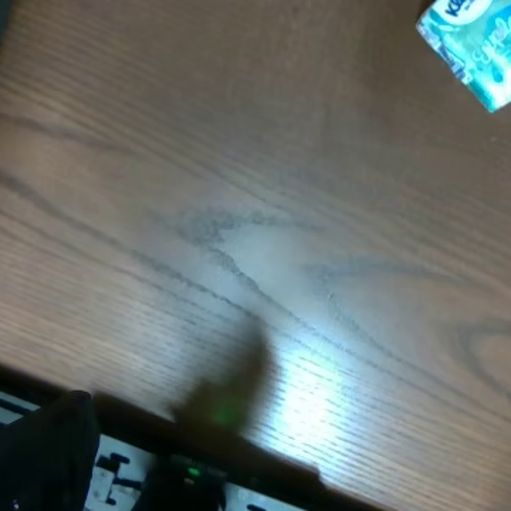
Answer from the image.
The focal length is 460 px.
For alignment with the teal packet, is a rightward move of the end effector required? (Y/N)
Y
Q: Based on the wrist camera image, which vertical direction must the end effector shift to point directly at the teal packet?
up
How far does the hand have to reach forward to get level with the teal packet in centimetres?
22.7cm
